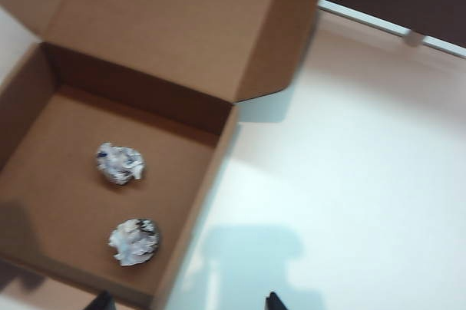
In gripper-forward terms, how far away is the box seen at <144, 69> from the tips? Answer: 25.9 cm
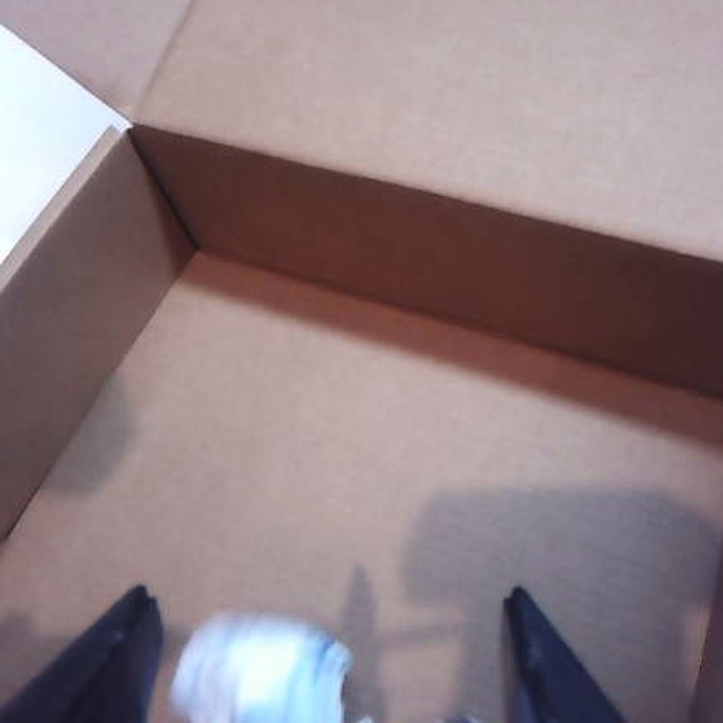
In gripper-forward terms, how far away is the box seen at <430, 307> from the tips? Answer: 14.8 cm
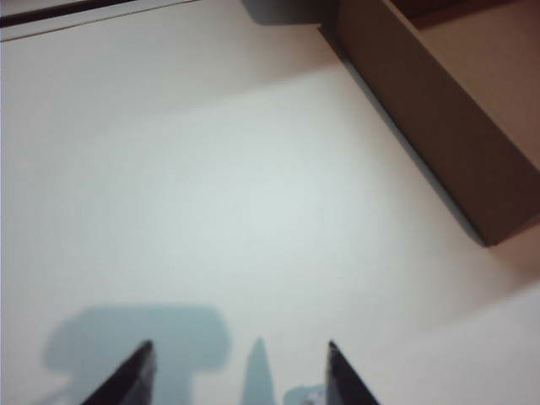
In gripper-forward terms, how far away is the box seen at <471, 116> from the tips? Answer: 12.8 cm
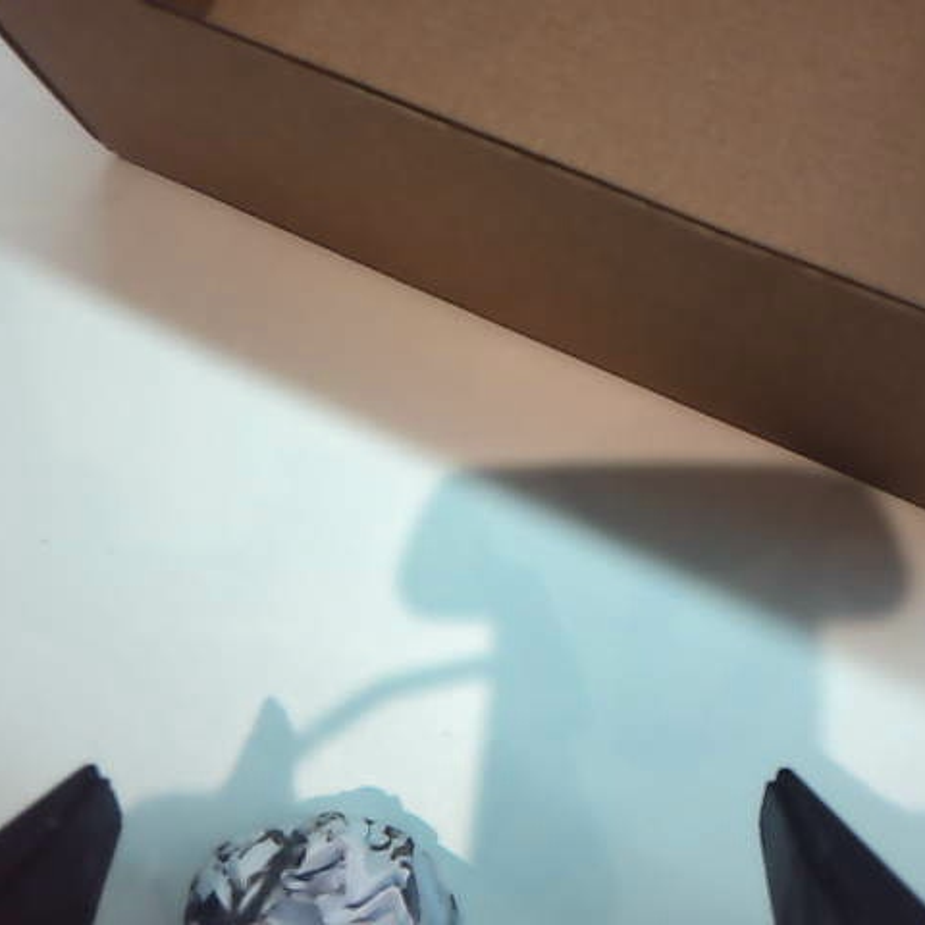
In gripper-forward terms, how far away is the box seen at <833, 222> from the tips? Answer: 9.8 cm
